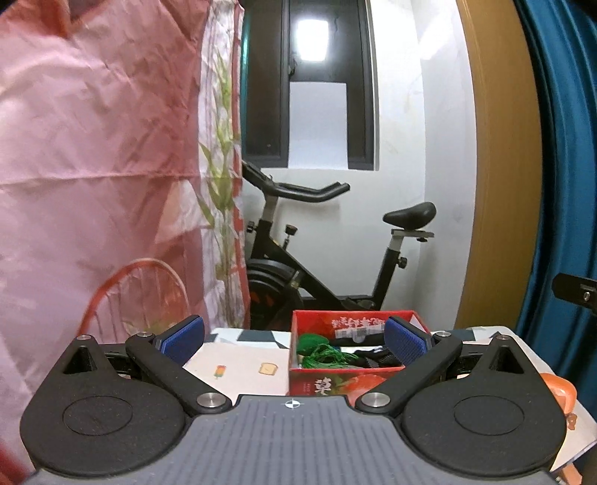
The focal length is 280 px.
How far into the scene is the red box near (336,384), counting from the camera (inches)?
It's roughly 17.9 inches from the lens.
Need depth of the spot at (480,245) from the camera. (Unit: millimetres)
It's 837 millimetres away.
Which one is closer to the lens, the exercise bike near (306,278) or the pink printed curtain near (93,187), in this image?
The pink printed curtain is closest.
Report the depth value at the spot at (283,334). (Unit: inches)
Close to 31.5 inches.
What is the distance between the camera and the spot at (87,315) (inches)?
11.6 inches or so.
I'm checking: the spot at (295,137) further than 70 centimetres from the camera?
yes
